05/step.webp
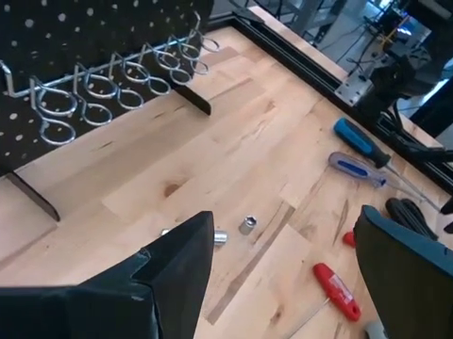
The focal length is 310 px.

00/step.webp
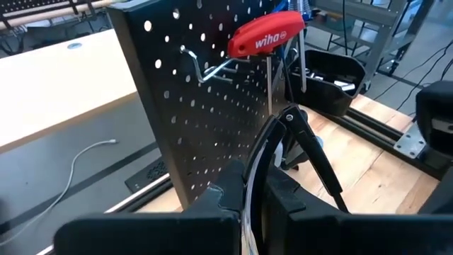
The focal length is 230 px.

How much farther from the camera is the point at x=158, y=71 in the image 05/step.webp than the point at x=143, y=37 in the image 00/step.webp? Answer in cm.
24
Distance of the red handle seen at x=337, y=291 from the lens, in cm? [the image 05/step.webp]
35
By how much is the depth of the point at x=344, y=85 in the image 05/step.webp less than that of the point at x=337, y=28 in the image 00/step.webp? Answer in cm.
139
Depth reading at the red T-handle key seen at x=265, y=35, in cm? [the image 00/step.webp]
20
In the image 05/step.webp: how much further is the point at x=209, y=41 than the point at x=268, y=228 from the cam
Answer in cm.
23
